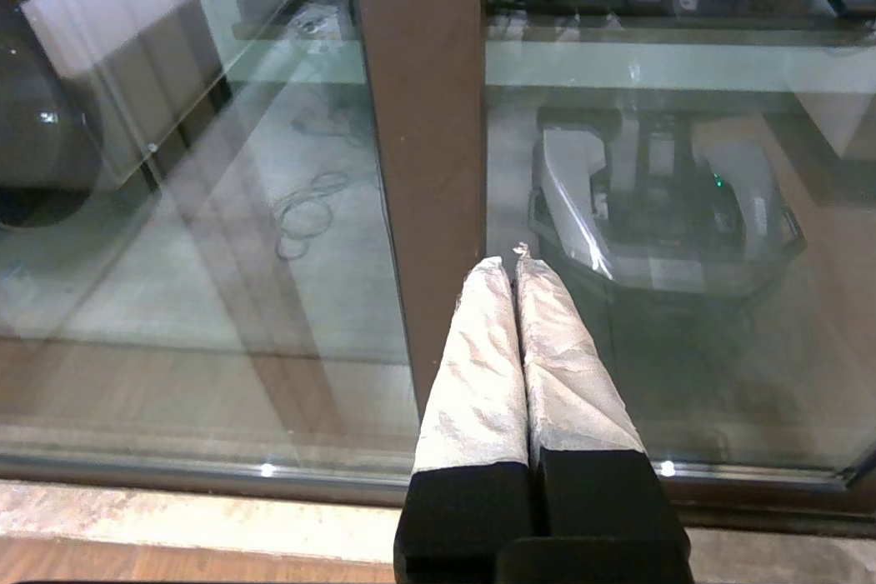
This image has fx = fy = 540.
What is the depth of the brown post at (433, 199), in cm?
50.1
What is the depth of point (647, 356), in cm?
73.2
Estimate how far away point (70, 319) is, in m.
0.761
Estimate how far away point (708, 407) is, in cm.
81.0
